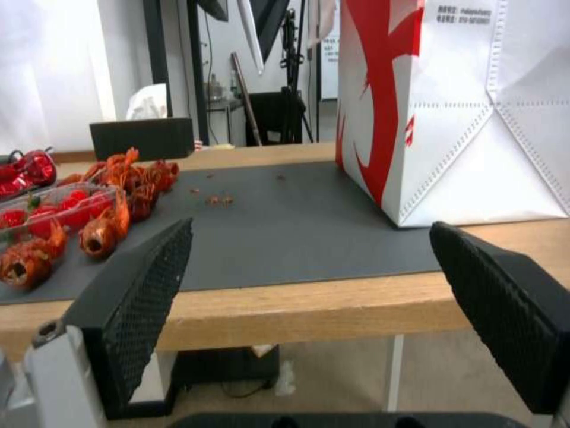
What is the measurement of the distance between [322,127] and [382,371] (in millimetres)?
1998

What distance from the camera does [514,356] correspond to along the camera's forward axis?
0.081 m

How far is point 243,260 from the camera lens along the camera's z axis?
275 millimetres

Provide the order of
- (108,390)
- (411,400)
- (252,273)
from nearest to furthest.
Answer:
(108,390), (252,273), (411,400)

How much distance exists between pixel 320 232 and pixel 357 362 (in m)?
1.099

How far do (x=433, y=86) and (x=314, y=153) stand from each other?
1.417 feet

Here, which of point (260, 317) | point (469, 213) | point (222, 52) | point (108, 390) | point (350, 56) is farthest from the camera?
point (222, 52)

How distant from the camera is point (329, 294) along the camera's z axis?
224mm

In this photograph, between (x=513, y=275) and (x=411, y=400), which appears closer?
(x=513, y=275)

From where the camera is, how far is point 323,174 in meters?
0.528

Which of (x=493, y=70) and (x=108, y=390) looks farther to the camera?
(x=493, y=70)

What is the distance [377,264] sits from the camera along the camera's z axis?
0.254 meters

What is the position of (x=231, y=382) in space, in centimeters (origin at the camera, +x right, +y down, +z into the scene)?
(-23.2, 51.6, 118.6)

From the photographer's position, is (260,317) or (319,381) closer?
(260,317)

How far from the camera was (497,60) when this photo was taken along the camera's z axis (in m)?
0.279

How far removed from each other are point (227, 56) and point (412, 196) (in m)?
2.892

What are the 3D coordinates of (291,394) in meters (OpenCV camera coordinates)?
(0.015, 0.535, 1.150)

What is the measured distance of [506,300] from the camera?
8.2cm

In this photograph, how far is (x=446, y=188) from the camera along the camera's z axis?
30.0cm

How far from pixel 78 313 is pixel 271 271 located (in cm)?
18.9

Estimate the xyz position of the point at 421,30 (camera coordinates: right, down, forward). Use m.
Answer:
(0.122, -0.127, 0.261)

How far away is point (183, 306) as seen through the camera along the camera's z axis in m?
0.221

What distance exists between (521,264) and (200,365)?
1.295 metres
